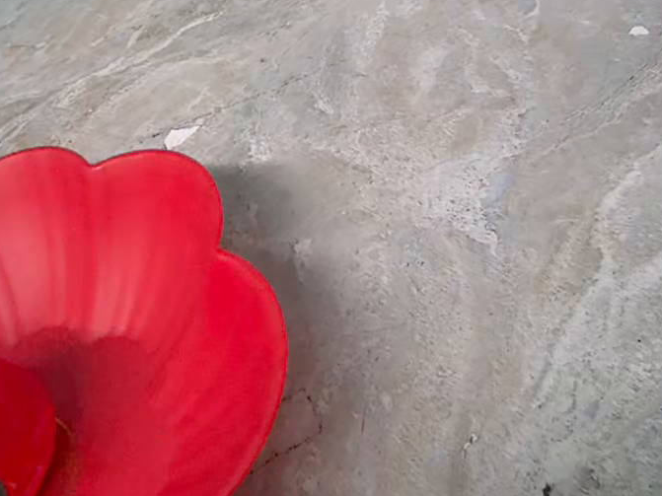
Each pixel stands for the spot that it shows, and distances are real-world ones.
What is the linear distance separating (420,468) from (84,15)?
0.411 m

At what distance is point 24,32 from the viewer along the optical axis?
0.506 metres

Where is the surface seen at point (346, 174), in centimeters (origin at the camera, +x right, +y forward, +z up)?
(0.8, 31.7, 3.5)

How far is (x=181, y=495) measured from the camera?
0.238 metres

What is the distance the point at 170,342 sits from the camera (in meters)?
0.275

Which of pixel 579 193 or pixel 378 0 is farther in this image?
pixel 378 0

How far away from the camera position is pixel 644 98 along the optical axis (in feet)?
0.954

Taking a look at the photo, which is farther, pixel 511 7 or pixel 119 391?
pixel 511 7

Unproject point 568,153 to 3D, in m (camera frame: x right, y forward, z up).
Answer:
(0.104, 0.286, 0.040)

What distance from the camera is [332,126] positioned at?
340 mm

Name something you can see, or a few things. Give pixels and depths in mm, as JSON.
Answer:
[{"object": "red scalloped fruit bowl", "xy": [84, 269], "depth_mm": 303}]

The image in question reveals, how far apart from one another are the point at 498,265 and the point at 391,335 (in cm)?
4.9

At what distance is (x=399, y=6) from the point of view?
15.08 inches

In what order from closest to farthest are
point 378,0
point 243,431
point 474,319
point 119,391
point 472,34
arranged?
point 243,431
point 474,319
point 119,391
point 472,34
point 378,0

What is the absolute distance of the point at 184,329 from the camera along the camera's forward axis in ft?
0.873

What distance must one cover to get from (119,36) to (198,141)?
148mm

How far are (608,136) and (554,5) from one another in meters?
0.098

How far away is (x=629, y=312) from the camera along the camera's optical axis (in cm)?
23.9
